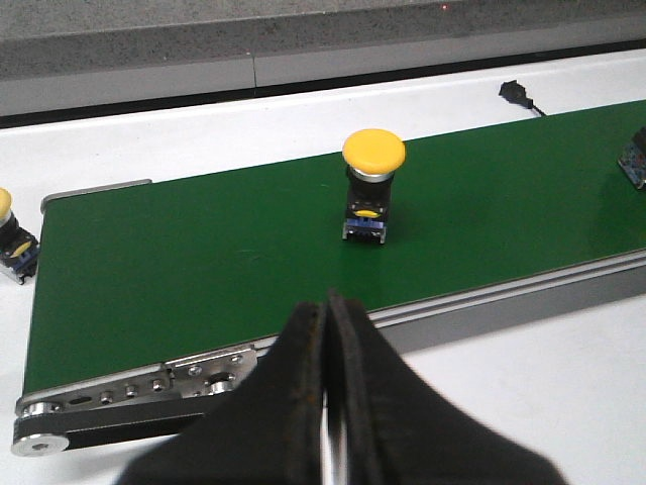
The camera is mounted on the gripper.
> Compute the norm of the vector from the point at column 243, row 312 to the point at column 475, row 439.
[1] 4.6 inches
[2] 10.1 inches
[2]
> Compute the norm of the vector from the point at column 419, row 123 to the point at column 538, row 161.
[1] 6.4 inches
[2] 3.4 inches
[1]
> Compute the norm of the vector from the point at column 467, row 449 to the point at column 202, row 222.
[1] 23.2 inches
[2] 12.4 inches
[2]
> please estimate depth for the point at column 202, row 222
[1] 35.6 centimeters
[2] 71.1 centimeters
[1]
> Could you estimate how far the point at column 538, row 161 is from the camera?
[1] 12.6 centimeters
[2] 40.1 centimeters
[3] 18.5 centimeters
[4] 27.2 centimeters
[2]
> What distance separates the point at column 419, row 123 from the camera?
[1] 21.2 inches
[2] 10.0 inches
[1]
